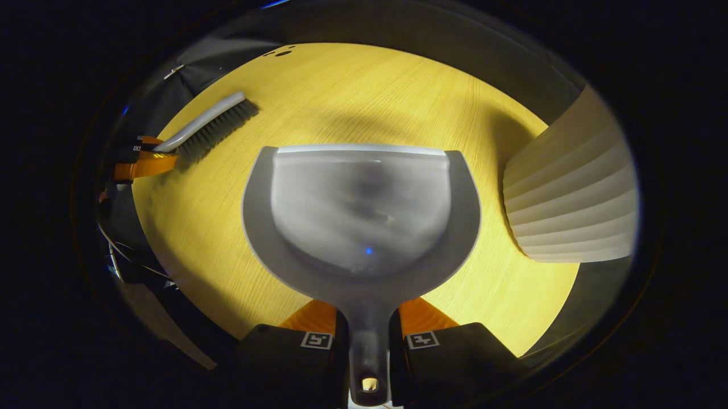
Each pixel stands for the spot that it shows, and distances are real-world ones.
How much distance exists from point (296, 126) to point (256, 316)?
0.253 meters

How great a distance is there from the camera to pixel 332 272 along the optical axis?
147mm

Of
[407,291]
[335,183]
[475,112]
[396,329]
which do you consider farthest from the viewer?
[475,112]

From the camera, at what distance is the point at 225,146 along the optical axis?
0.180m

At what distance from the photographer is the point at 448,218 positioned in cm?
15.9

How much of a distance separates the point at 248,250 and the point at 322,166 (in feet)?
0.398

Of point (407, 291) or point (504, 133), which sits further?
point (504, 133)

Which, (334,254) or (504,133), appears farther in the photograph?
(504,133)

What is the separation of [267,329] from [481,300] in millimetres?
209

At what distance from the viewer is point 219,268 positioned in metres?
0.143

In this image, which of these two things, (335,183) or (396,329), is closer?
(396,329)

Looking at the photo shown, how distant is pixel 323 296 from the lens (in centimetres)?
10.9

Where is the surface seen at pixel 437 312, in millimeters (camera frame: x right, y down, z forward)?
(45, 73, 89)

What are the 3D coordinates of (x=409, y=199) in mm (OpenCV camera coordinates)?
(41, -10, 164)

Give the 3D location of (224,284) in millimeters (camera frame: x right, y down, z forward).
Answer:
(-154, 95, 139)

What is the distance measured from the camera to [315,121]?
19.7 centimetres

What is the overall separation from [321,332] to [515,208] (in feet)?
0.738

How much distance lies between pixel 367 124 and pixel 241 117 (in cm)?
18.1

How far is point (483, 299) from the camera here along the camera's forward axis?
0.152 m

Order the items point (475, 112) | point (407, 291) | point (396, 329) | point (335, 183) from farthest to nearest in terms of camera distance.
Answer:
point (475, 112) → point (335, 183) → point (407, 291) → point (396, 329)

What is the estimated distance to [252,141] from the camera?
0.184 m

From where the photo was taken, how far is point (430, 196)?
0.164 meters

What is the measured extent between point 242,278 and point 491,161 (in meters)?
0.345
